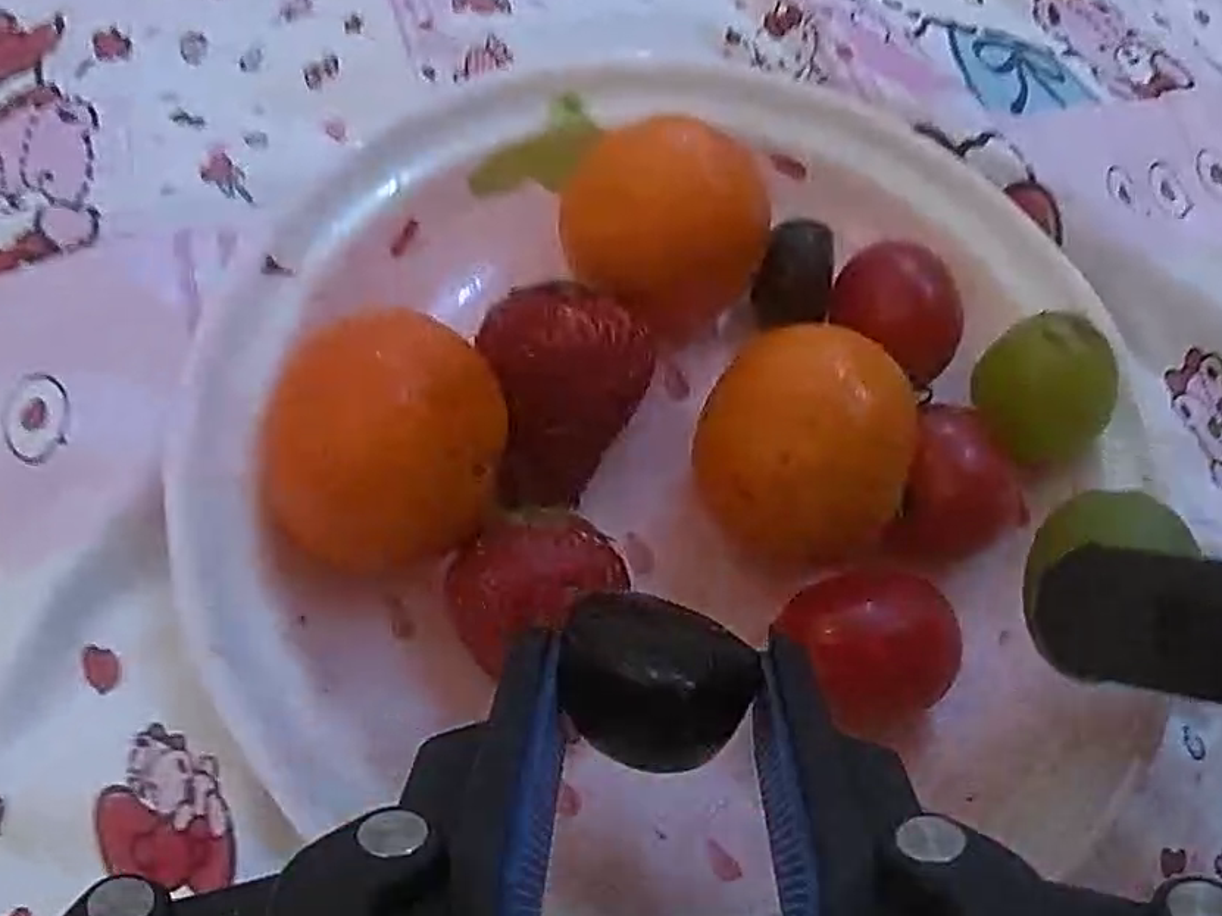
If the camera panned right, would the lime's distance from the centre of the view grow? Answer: No
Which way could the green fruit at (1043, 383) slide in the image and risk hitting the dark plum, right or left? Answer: Left
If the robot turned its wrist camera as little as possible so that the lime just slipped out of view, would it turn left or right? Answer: Left
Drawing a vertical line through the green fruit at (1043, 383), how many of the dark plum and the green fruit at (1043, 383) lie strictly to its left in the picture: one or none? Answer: One
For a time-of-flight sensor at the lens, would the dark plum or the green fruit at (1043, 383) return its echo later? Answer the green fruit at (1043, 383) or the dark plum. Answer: The green fruit
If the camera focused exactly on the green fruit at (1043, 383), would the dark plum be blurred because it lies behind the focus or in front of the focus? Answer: In front of the focus
